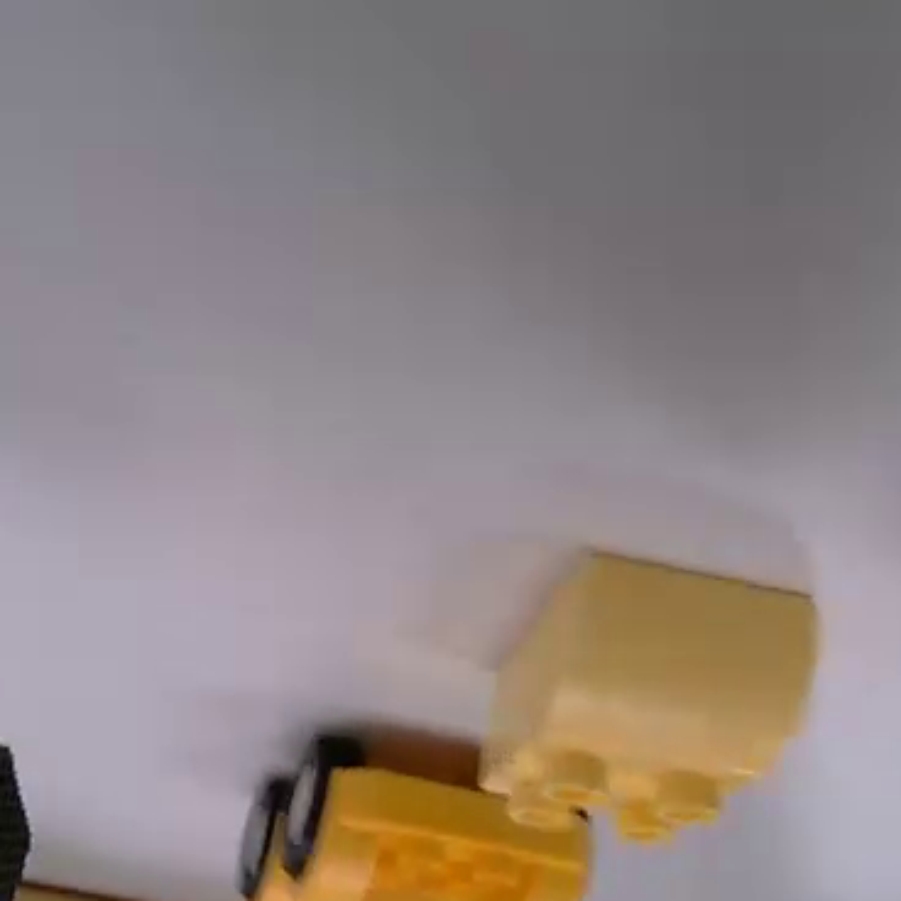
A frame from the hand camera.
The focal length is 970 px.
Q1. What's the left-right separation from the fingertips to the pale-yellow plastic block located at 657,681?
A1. right: 2.2 cm

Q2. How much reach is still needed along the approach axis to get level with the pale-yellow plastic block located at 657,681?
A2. 2.2 cm

